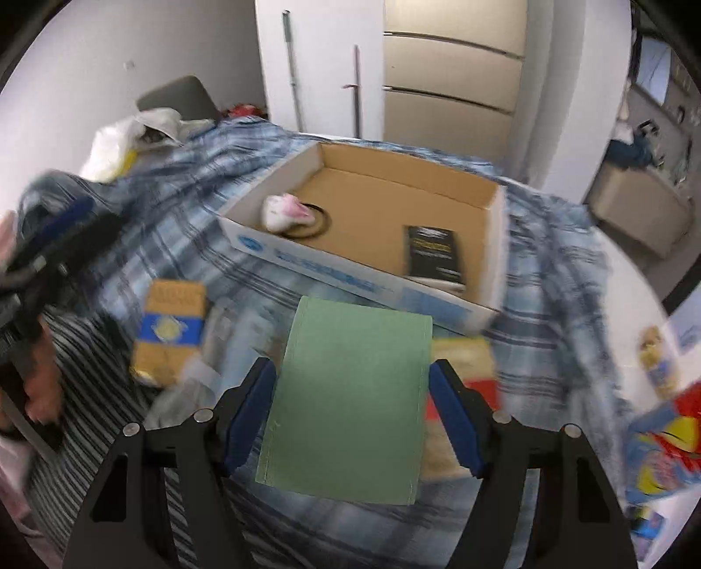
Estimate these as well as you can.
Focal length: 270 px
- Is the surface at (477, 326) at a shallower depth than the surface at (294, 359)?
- nope
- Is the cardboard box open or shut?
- Open
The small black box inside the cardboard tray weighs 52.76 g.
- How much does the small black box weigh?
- The small black box weighs 52.76 g.
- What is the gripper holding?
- A flat green rectangular object
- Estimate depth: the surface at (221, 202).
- 31 cm
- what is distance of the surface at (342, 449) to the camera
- 10 cm
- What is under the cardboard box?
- A blue plaid cloth is under the cardboard box.
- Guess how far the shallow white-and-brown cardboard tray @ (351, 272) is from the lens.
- 19 cm
